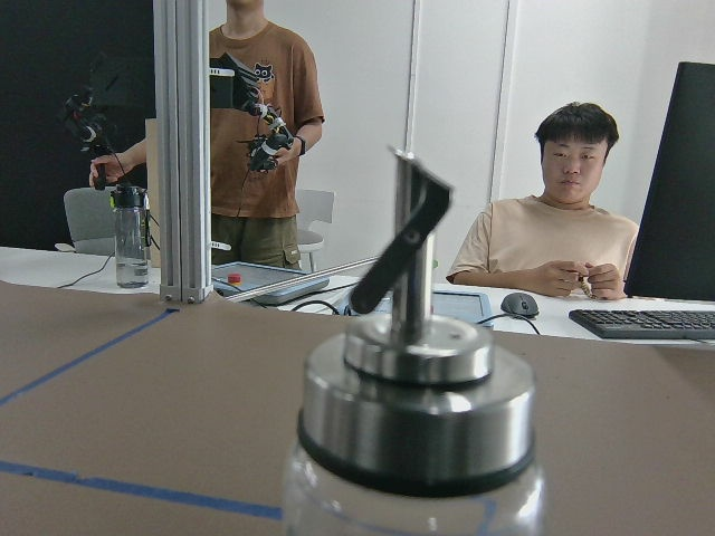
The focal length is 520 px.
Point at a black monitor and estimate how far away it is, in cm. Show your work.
Pixel: (674, 256)
Opposite edges: (669, 103), (669, 297)
Apparent size = 297 - 103 = 194 px
Real size ≈ 26.8 cm
Distance from the camera = focal length · real size / apparent size = 520 · 26.8 / 194 = 71.8 cm
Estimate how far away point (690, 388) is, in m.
0.52
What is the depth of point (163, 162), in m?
0.68
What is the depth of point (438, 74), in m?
2.44
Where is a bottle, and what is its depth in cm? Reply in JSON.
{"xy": [127, 198], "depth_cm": 116.1}
